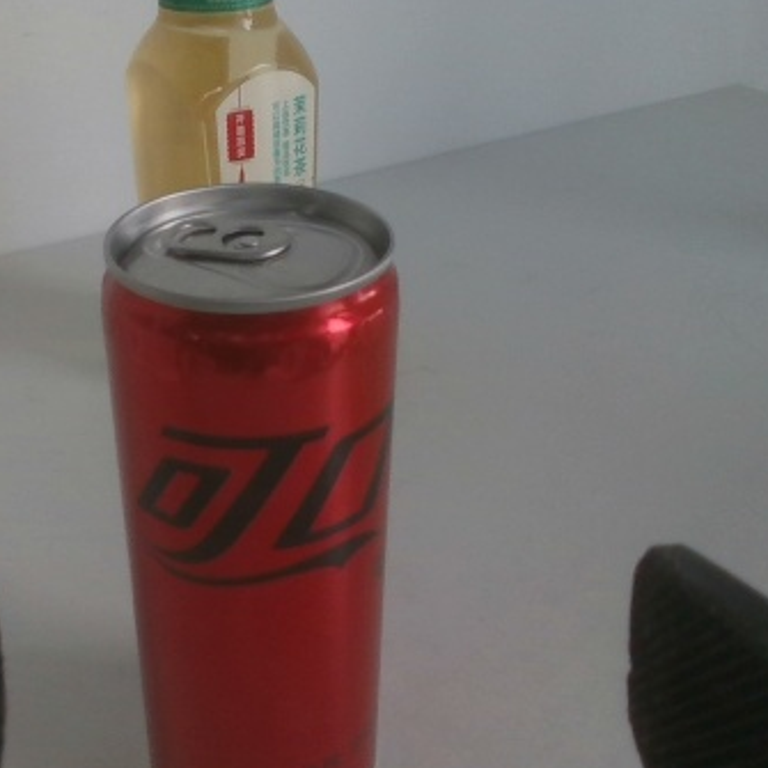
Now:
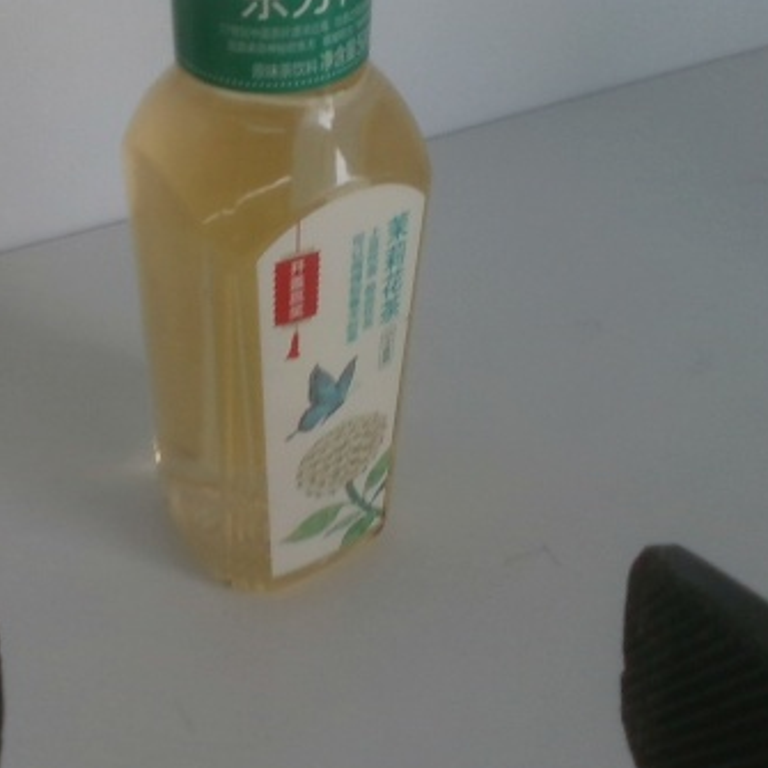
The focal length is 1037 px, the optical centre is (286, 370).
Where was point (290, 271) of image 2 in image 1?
[235, 121]
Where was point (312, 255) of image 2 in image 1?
[249, 112]
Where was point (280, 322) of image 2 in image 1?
[232, 158]
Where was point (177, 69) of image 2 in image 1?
[162, 12]
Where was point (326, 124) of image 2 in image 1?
[252, 32]
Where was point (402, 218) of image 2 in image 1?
[301, 99]
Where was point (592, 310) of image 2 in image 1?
[460, 260]
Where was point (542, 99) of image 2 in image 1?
[419, 144]
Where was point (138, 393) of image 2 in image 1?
hidden
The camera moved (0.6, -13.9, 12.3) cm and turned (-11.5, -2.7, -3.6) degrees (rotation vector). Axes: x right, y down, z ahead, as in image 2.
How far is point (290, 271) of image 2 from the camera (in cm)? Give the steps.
Same point in image 1: (235, 121)
Lens distortion: small
Corrected for the turn = (235, 121) rotated by (11.5, 2.7, 3.6) degrees = (306, -115)
Parallax in y = -115 - 271 = -386 px
Pixels from centre = -115 - 370 = -485 px
Depth = (focal length * move down - pixels from centre * move ahead) / parallax = (1037 * (-13.9) - (-485) * 12.3) / (-386) = (-14414.3 - (-5965.5)) / (-386) = -8448.8 / (-386) = 21.9 cm
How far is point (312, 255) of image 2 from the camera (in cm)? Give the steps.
Same point in image 1: (249, 112)
Lens distortion: small
Corrected for the turn = (249, 112) rotated by (11.5, 2.7, 3.6) degrees = (321, -124)
Parallax in y = -124 - 255 = -379 px
Pixels from centre = -124 - 370 = -494 px
Depth = (focal length * move down - pixels from centre * move ahead) / parallax = (1037 * (-13.9) - (-494) * 12.3) / (-379) = (-14414.3 - (-6076.2)) / (-379) = -8338.1 / (-379) = 22.0 cm
